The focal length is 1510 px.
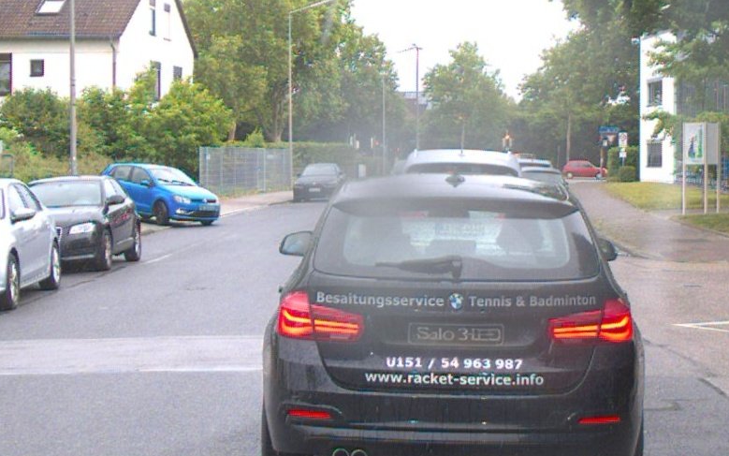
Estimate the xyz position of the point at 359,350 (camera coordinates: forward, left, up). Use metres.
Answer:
(6.25, 0.02, -0.48)

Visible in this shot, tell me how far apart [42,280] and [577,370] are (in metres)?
13.2

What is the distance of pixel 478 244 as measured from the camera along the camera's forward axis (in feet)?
22.7

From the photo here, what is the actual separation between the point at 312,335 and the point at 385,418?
45 cm

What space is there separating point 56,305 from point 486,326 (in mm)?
11369

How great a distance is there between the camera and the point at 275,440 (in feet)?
21.4

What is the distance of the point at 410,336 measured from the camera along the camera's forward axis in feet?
20.8

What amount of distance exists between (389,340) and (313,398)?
0.39 m

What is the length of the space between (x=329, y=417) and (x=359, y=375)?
224mm

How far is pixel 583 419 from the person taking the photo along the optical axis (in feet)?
20.1

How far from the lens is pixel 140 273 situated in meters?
21.3

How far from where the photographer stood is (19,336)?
45.2 ft

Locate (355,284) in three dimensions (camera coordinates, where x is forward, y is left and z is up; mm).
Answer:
(6331, 40, -224)

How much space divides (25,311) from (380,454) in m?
10.8

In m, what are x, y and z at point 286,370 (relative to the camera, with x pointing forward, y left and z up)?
(6.30, 0.32, -0.56)

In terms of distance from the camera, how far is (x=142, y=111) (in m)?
57.5

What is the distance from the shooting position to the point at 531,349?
617 cm

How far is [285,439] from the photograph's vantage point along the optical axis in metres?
6.32
